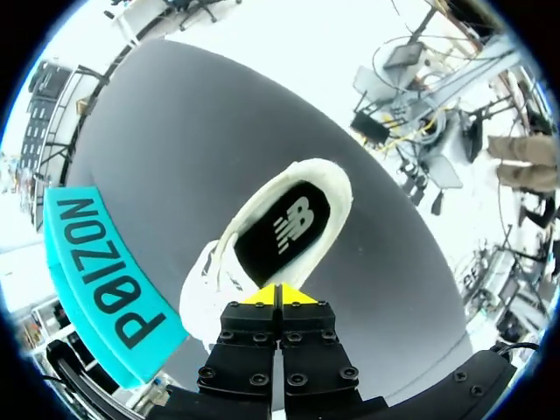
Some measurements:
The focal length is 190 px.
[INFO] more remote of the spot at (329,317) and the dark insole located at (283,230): dark insole located at (283,230)
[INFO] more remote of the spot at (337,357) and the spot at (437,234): spot at (437,234)
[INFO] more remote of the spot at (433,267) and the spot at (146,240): spot at (146,240)
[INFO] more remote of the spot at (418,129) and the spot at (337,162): spot at (418,129)
